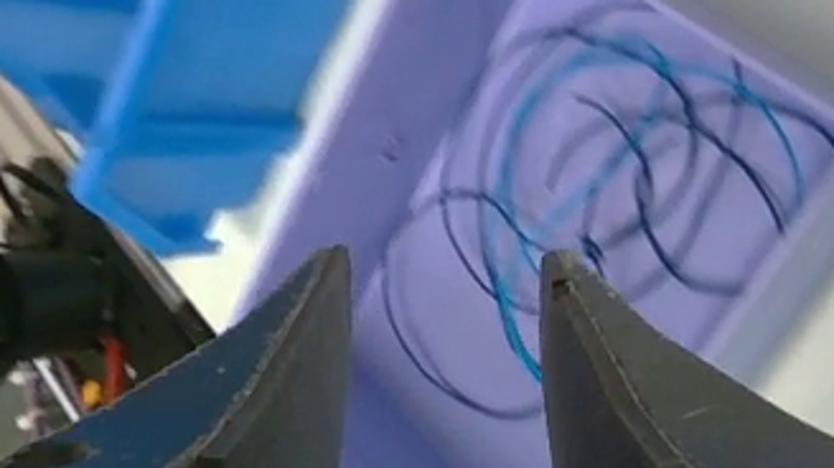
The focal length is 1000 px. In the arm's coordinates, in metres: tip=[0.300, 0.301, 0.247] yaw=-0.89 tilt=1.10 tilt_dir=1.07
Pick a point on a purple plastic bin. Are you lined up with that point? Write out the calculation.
Purple plastic bin: at (517, 90)
Where the gripper would land if lowered straight down: (804, 249)
Gap right in the image ≈ -0.134 m
Gap up in the image ≈ 0.063 m
Image right, in the arm's axes = (cos(yaw), sin(yaw)) = (cos(-0.89), sin(-0.89)) = (0.629, -0.777)
Image up, in the arm's axes = (-sin(yaw), cos(yaw)) = (0.777, 0.629)
Move = gap right × image right + gap up × image up = -0.134 × (0.629, -0.777) + 0.063 × (0.777, 0.629) = (-0.035, 0.144) m
Goal = tip + move = (0.300, 0.301) + (-0.035, 0.144) = (0.265, 0.445) m
Distance to move = √((-0.035)² + 0.144²) = 0.148 m
Lined up (within 0.02 m)? 0.148 ≥ 0.02, so no
